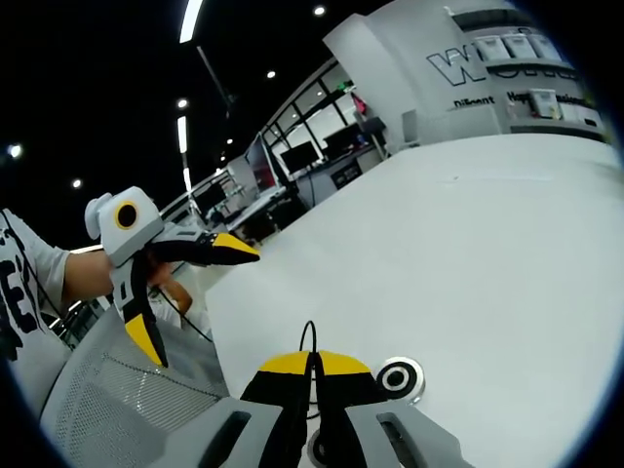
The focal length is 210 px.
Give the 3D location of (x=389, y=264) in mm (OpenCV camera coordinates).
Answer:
(103, 22, 268)

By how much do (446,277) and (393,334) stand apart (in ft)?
0.296

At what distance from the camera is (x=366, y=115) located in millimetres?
2158

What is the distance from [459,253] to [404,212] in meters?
0.183

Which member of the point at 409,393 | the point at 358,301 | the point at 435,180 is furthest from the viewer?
the point at 435,180

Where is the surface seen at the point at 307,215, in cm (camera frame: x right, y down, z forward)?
(-2.1, -11.1, 70.5)

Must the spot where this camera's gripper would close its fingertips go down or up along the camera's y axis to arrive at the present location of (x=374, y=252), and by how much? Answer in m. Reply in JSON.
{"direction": "up", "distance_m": 0.056}

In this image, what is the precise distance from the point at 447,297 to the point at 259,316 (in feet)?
0.883

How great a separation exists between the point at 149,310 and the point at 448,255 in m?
0.331

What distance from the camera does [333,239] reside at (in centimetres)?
43.0

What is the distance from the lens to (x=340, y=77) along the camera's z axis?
8.699 ft

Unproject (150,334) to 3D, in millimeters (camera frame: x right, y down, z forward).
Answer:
(-122, 65, 108)

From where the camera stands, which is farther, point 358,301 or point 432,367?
point 358,301

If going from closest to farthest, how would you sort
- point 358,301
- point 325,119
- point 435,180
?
point 358,301
point 435,180
point 325,119

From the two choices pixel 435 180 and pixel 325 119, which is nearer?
pixel 435 180

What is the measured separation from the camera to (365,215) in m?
0.453

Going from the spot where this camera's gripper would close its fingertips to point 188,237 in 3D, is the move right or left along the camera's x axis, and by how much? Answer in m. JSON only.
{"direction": "left", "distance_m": 0.136}

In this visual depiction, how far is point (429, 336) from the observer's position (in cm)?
15.1

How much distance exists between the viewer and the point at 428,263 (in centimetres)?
22.9

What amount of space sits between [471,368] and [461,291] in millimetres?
86

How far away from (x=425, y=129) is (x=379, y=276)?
2.116 meters

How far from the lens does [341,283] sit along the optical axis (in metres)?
0.287

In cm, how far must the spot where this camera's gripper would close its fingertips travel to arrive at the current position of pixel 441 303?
13.1

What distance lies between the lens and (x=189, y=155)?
11.318 feet

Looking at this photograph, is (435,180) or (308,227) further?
(308,227)

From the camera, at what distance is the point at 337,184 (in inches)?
85.35

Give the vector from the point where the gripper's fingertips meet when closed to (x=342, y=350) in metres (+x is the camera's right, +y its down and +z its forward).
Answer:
(0.025, 0.041, 0.063)
